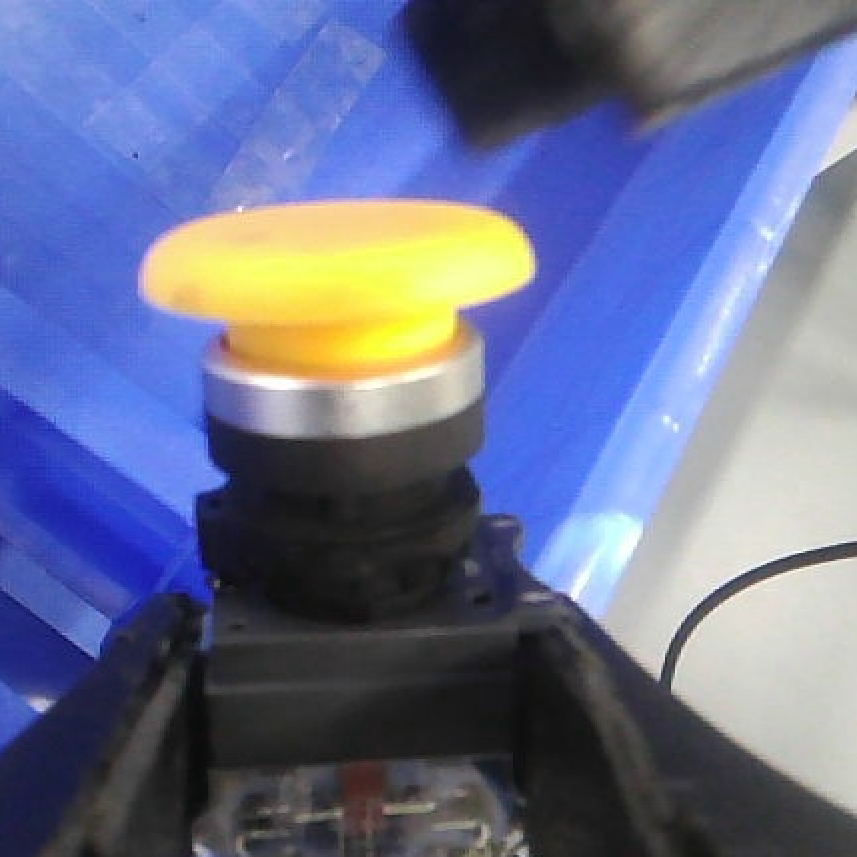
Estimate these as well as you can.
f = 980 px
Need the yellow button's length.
around 1.5 inches
